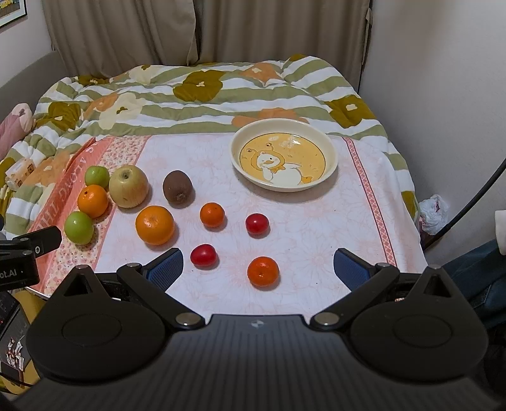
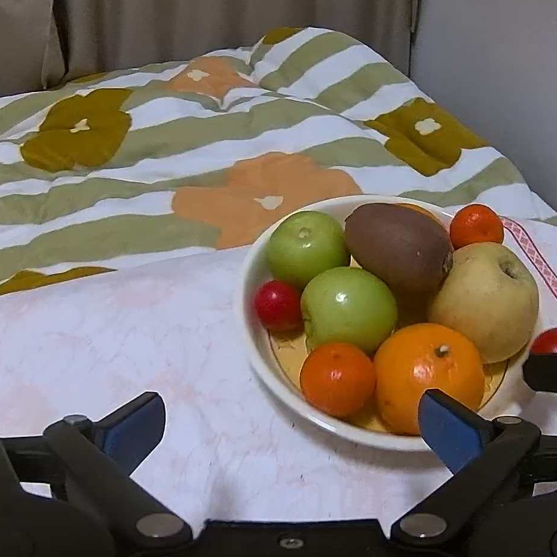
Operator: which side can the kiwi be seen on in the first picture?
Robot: left
